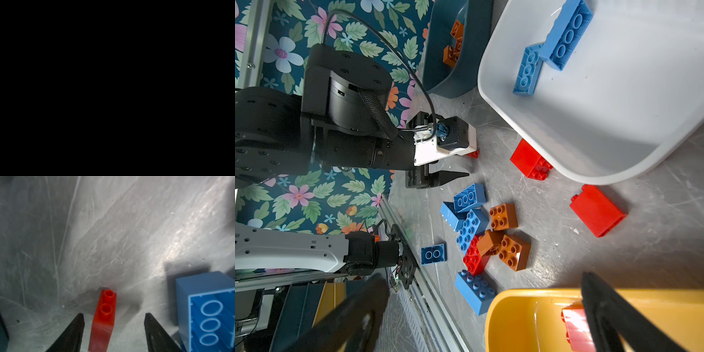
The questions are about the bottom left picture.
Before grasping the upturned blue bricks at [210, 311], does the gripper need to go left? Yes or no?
No
